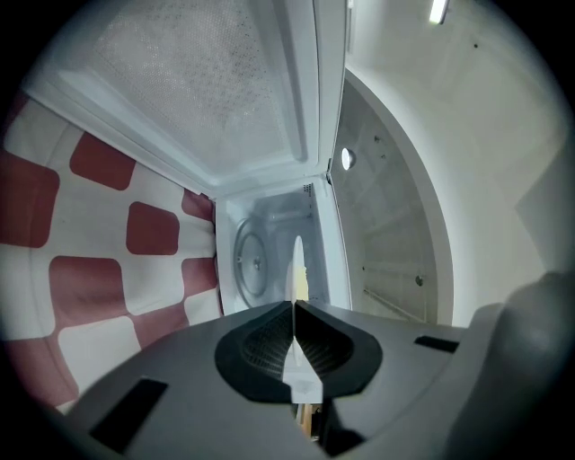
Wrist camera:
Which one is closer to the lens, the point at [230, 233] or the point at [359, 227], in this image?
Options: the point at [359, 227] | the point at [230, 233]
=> the point at [230, 233]
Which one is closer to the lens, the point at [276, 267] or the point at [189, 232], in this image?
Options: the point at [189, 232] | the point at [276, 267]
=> the point at [189, 232]
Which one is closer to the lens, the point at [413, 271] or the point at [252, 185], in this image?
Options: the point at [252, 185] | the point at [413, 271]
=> the point at [252, 185]
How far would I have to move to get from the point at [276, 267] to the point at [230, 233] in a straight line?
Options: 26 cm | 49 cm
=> 26 cm
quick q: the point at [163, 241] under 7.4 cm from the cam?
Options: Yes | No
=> No
